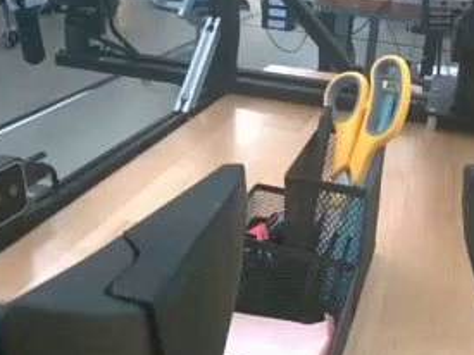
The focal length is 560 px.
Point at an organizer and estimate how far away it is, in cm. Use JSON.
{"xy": [299, 283], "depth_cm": 33.5}
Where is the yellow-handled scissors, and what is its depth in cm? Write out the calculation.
Pixel: (371, 124)
Edges: (333, 122), (405, 117)
Size in pixels = √((405 − 333)² + (122 − 117)²) = 72 px
Physical size ≈ 5.3 cm
Depth = focal length × physical size / size in pixels = 560 × 5.3 / 72 = 41.2 cm
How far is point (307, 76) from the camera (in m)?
0.821
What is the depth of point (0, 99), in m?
2.686
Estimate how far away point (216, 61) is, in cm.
78.0
